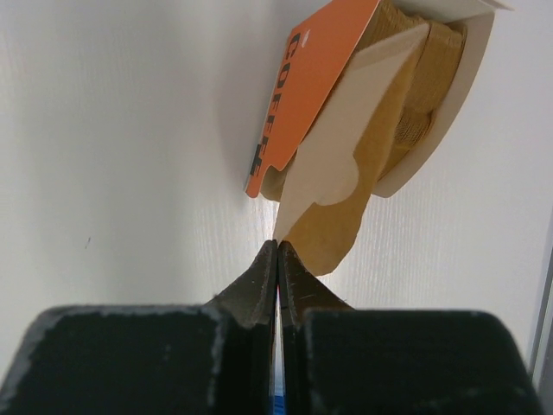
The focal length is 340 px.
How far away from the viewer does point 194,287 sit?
0.279 meters

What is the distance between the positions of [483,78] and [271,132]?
0.609ft

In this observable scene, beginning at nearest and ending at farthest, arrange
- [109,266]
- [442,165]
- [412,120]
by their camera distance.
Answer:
[412,120]
[109,266]
[442,165]

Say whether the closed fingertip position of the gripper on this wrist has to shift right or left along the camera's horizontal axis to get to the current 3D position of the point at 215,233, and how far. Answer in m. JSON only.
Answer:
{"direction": "left", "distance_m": 0.051}

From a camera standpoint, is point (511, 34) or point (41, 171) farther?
point (511, 34)

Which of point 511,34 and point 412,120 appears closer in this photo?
point 412,120

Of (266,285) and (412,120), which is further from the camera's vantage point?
(412,120)

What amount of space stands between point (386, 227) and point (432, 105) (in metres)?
0.145

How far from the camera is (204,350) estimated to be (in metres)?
0.031

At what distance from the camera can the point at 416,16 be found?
0.501ft

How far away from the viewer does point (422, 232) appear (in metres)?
0.298

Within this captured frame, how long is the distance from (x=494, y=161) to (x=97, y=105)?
1.056 feet

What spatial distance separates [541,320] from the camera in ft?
1.148

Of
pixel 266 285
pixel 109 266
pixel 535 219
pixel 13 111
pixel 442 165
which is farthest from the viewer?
pixel 535 219

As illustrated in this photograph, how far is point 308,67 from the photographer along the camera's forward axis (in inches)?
7.32

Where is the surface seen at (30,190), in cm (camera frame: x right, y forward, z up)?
(-18.1, 24.3, 1.4)

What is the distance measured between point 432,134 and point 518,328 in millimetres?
289

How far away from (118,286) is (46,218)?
0.074m

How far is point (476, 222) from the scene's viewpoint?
30.4 centimetres

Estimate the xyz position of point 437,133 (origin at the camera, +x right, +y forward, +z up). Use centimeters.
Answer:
(7.8, 16.6, 3.8)

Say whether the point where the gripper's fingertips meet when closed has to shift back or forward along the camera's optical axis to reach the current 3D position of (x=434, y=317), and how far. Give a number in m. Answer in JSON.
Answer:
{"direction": "back", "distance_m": 0.117}

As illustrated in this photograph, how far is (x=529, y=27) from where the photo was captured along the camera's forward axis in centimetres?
26.7

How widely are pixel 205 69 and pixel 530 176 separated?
0.962ft

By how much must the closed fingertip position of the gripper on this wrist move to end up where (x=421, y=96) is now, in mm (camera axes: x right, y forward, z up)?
(69, 12, 71)

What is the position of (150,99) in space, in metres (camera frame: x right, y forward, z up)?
(-0.092, 0.239, 0.078)

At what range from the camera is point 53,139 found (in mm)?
236

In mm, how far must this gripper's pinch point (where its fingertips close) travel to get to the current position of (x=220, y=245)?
133
